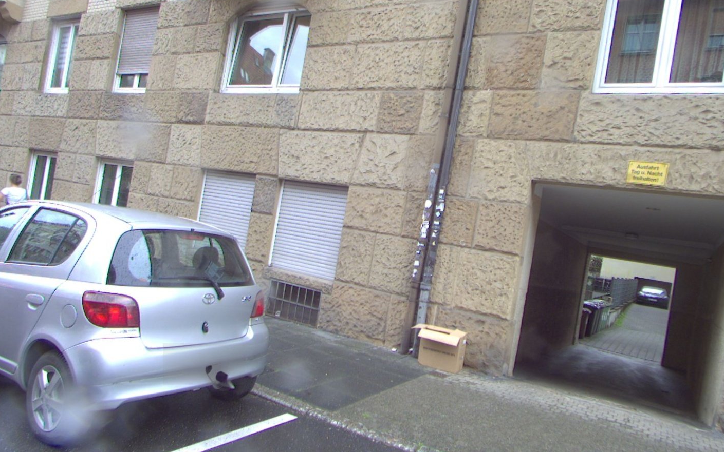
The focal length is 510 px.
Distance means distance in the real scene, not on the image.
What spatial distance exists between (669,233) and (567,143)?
4589mm

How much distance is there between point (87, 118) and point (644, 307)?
30051 millimetres

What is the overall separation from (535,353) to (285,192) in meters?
5.94

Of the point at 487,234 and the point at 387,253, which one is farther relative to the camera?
the point at 387,253

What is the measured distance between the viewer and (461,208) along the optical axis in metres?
6.60

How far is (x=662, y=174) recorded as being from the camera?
213 inches

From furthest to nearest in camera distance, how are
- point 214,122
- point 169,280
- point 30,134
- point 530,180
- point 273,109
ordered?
1. point 30,134
2. point 214,122
3. point 273,109
4. point 530,180
5. point 169,280

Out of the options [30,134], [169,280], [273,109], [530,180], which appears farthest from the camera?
[30,134]

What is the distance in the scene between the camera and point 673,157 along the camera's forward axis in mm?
5356

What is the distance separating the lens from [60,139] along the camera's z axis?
12.0 metres

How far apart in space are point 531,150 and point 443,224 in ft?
4.67

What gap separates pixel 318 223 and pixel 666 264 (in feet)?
33.8

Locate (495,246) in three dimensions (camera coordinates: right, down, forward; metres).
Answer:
(1.67, 0.24, 6.29)

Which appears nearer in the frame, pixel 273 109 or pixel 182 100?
pixel 273 109

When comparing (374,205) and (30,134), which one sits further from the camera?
(30,134)

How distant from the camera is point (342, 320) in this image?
24.2 ft

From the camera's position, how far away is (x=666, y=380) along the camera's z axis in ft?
34.8

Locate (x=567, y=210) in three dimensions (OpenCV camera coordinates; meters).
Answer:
(3.49, -0.25, 8.52)

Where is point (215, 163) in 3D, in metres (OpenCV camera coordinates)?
(-2.61, -1.07, 9.18)

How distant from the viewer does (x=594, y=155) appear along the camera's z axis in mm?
5789

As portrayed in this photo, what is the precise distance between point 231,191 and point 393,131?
11.0ft

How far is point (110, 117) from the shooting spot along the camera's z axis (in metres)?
11.0

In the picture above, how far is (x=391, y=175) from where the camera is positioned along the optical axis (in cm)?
717
